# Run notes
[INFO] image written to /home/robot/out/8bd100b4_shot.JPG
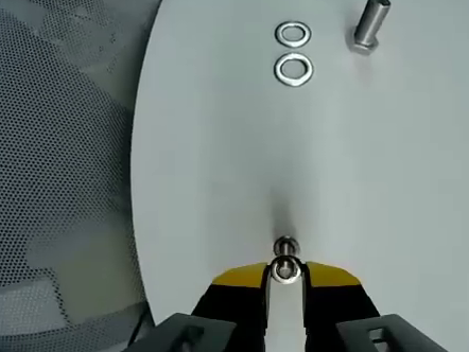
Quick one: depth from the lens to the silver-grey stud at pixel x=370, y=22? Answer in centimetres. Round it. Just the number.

13

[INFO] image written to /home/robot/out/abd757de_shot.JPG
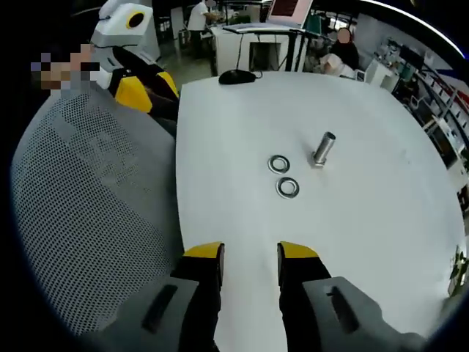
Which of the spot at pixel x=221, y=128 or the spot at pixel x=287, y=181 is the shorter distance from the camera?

spot at pixel x=287, y=181

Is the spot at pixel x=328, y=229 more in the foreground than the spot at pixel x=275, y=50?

Yes.

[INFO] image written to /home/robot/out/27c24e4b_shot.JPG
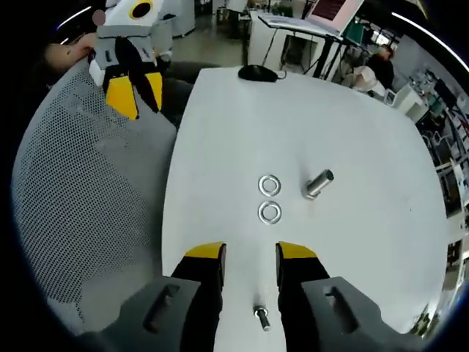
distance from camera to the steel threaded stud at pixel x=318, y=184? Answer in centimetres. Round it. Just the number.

21

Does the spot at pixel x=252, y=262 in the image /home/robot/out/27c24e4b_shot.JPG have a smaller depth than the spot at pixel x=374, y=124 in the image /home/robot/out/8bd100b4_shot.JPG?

No.

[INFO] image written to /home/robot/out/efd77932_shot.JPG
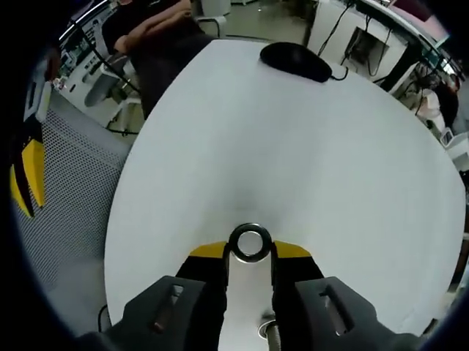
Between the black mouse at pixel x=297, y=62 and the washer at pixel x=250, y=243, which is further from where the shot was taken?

black mouse

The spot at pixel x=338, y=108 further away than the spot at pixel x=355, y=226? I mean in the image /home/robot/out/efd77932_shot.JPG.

Yes.

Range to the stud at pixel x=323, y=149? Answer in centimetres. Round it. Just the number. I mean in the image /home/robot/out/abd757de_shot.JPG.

22

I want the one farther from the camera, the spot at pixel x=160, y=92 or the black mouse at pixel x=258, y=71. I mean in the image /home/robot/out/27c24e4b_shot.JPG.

black mouse at pixel x=258, y=71

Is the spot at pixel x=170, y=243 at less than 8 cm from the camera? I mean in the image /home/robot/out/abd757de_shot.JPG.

No.

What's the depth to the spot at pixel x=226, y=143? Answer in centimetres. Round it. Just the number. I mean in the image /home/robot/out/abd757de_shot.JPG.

28

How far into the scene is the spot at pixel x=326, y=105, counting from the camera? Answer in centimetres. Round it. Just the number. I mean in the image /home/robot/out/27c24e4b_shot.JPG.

37

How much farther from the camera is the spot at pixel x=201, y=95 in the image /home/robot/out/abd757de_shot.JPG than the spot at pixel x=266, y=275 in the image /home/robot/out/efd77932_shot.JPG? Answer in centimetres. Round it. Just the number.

25

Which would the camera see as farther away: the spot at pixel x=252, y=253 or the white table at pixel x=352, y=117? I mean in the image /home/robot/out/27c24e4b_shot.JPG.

white table at pixel x=352, y=117

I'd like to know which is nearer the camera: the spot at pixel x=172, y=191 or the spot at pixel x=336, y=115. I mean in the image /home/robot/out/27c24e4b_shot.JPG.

spot at pixel x=172, y=191

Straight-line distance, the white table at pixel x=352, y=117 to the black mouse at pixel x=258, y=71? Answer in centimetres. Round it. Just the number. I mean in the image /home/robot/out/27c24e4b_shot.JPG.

31

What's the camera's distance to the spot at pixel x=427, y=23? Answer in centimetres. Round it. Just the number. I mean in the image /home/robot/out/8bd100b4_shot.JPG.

15

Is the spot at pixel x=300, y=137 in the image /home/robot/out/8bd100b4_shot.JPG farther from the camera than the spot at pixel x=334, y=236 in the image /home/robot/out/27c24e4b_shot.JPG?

No.

